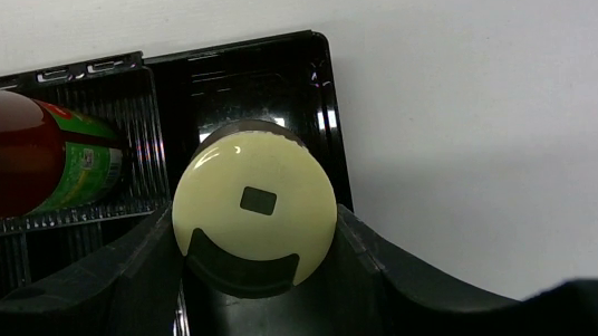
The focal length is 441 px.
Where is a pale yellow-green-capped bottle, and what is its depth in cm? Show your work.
Position in the image: (254, 209)
Endpoints: (198, 148), (306, 278)
Span in pixels = √((306 − 198)² + (278 − 148)²) = 169 px
Real span ≈ 4.8 cm
Depth = focal length × real span ÷ span in pixels = 441 × 4.8 ÷ 169 = 12.5 cm
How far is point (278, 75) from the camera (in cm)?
25.8
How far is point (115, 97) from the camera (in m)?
0.254
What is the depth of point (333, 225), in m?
0.122
